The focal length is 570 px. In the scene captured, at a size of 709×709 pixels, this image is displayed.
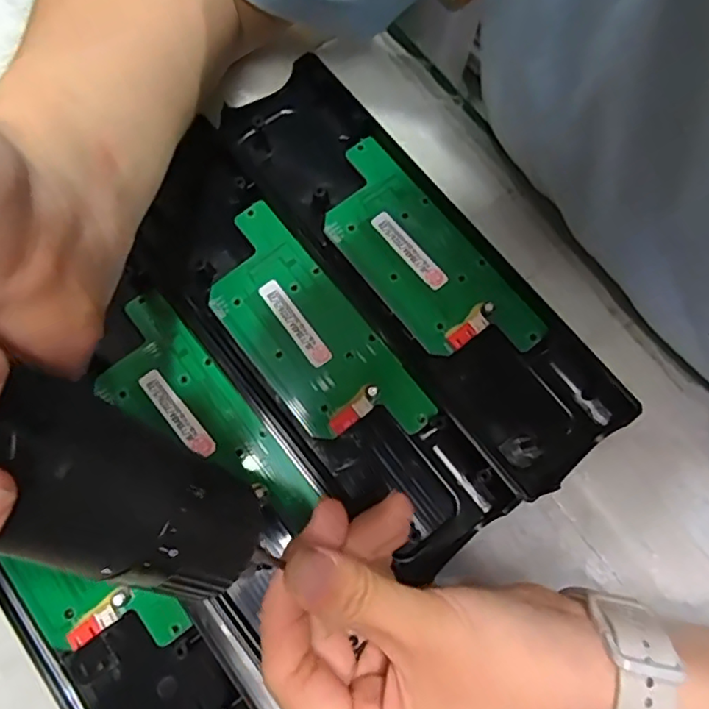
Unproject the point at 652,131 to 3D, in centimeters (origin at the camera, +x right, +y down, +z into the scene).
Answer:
(11.0, -8.3, 21.2)

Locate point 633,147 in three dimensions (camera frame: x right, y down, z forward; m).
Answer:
(0.109, -0.081, 0.223)

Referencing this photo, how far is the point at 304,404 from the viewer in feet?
0.882

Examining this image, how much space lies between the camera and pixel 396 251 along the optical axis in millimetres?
289

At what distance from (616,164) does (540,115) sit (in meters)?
0.045

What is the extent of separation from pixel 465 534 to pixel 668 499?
10.2 centimetres

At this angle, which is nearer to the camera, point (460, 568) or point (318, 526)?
point (318, 526)

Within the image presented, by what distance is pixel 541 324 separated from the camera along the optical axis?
0.915 ft

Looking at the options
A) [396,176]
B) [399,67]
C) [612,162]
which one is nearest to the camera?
[612,162]

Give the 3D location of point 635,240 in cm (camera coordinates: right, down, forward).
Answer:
(12.3, -5.0, 25.1)

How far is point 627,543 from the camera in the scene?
269 millimetres

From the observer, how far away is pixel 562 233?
1.033ft

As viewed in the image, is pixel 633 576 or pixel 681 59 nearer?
pixel 681 59

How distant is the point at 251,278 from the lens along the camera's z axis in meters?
0.282

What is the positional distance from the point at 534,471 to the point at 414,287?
105 millimetres

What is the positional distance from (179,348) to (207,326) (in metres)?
0.020

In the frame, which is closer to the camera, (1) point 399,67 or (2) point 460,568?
(2) point 460,568

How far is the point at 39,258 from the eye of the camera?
0.377 ft

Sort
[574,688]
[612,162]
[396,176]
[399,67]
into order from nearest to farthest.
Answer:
[574,688]
[612,162]
[396,176]
[399,67]

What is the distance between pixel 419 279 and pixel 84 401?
189 mm

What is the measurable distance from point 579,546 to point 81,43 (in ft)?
0.925

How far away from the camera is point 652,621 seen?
194 mm

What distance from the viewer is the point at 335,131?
0.309 meters
